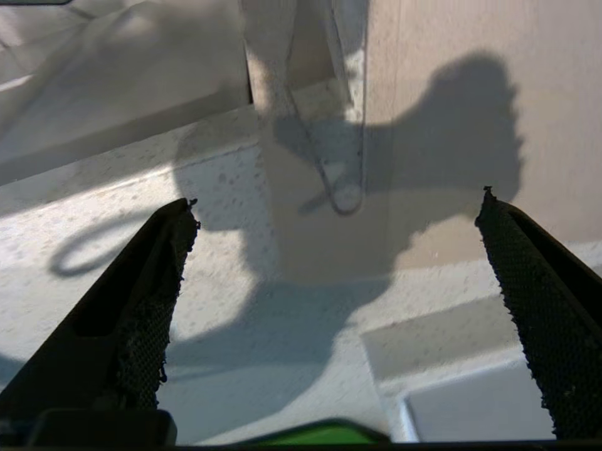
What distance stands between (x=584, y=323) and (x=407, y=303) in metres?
0.201

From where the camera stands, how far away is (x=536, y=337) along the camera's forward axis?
0.304 feet

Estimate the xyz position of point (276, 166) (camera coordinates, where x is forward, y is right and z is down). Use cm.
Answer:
(19.0, -1.1, -2.8)

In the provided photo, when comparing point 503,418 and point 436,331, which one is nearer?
point 503,418

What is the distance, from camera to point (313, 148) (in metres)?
0.189

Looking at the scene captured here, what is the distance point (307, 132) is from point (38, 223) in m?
0.141

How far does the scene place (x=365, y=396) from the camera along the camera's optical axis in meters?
0.347

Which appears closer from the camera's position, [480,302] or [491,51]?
[491,51]

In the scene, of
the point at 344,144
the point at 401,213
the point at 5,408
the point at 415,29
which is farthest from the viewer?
the point at 401,213

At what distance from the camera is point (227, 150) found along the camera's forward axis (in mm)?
188

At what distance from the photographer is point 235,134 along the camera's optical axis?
0.194m

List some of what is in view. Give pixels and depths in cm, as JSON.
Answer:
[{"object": "board", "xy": [461, 124], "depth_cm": 17.9}]

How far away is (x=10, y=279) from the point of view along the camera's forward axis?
21.7cm

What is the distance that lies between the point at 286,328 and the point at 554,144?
19.0 cm

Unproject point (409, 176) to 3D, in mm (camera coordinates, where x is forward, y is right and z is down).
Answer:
(200, 54, -24)

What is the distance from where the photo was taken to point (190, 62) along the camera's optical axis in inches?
14.69

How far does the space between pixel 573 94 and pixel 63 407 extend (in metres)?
0.202

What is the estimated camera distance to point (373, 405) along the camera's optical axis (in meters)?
0.359
